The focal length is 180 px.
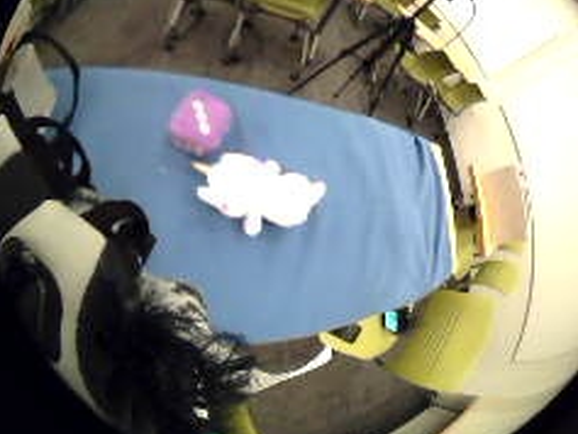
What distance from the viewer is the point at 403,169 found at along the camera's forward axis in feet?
1.39

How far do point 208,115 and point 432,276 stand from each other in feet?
2.06

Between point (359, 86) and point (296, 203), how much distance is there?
70.01 inches

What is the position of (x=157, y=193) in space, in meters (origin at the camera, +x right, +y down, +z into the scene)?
(-0.206, -0.028, 0.253)

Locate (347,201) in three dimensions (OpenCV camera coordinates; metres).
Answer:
(0.119, -0.030, 0.362)

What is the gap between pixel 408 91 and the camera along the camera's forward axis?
164.2cm

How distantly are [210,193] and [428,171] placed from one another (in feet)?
1.88

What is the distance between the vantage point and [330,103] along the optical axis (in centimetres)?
126.3

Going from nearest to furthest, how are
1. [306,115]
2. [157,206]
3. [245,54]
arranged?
[157,206]
[306,115]
[245,54]

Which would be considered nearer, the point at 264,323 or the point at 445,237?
the point at 264,323

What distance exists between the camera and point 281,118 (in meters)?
0.33

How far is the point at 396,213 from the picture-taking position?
39.6cm

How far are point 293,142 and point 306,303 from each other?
0.30 metres

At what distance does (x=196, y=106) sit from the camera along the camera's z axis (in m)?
0.20

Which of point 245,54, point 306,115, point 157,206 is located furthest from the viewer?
point 245,54

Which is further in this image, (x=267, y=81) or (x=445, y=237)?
(x=267, y=81)

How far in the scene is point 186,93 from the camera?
271mm

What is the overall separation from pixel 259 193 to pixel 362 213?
0.771 feet

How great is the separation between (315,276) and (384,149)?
350mm

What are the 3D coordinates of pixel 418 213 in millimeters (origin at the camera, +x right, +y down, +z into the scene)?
(343, 2, 422)

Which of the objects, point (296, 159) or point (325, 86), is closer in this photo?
point (296, 159)

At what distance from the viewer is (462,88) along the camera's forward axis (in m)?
1.15

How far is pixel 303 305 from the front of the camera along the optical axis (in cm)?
31.3
